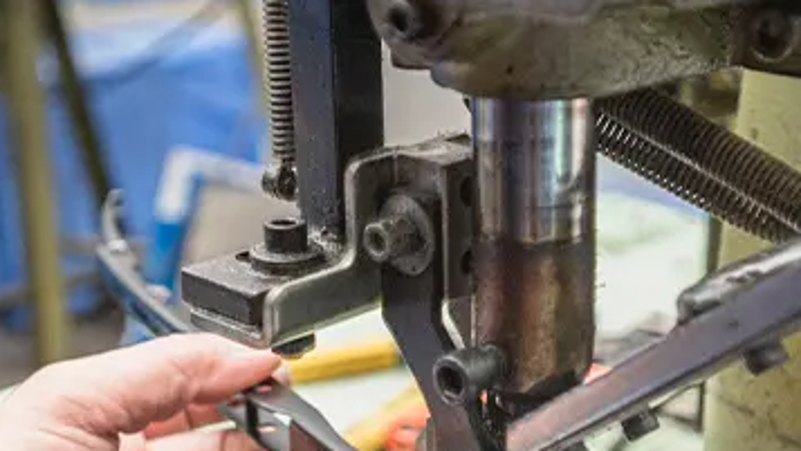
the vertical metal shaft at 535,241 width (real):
42 mm
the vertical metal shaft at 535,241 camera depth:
954 mm
